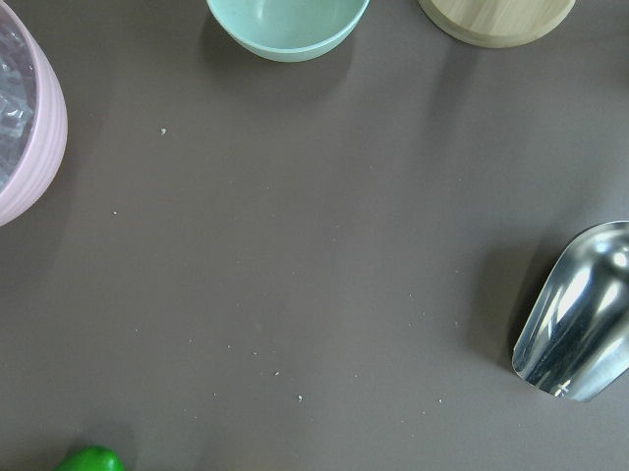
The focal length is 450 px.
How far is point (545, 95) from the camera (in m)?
0.390
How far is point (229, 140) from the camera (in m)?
0.395
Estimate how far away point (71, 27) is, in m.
0.411
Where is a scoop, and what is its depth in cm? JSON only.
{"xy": [571, 352], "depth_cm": 34.8}
